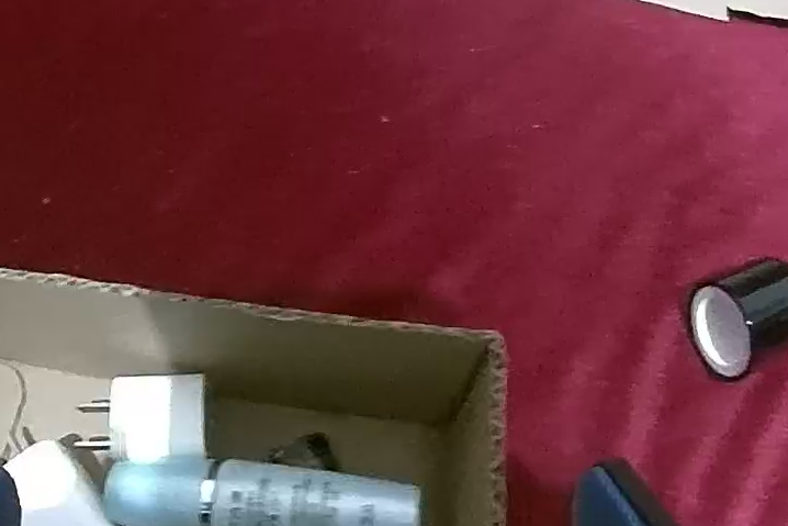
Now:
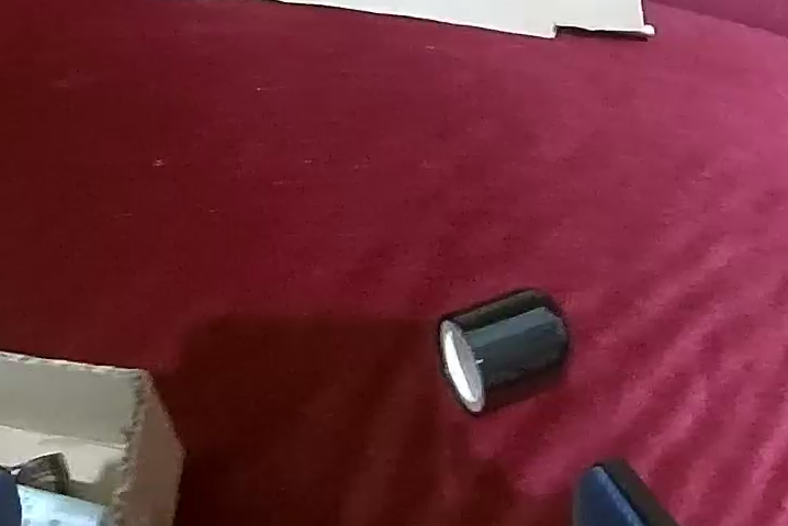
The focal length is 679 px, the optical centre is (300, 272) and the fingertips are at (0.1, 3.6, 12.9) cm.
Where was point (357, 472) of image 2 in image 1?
[619, 438]
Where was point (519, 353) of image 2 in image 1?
[780, 318]
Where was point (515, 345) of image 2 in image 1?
[778, 310]
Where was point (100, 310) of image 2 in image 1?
[341, 268]
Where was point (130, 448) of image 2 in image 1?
[499, 418]
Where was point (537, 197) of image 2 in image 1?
[740, 172]
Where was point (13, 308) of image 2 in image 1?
[239, 265]
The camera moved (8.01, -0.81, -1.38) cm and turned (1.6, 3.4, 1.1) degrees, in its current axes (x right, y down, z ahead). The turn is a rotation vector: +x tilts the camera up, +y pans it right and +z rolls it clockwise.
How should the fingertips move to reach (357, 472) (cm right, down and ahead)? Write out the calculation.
Same point in image 1: (619, 438)
Lens distortion: too large to triangulate
Estimated depth ≈ 23.0 cm
Right of the camera ≈ 2.0 cm
Down from the camera ≈ 7.0 cm
Offset = (right, down, depth) - fingertips = (2.0, 7.0, 23.0) - (0.1, 3.6, 12.9) = (1.9, 3.4, 10.1) cm
Is that point where the fingertips would close? no
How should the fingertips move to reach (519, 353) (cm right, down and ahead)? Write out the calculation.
Same point in image 1: (780, 318)
Lens distortion: too large to triangulate
Estimated depth ≈ 21.7 cm
Right of the camera ≈ 7.3 cm
Down from the camera ≈ 2.7 cm
Offset = (right, down, depth) - fingertips = (7.3, 2.7, 21.7) - (0.1, 3.6, 12.9) = (7.2, -0.9, 8.8) cm
Is that point where the fingertips would close? no
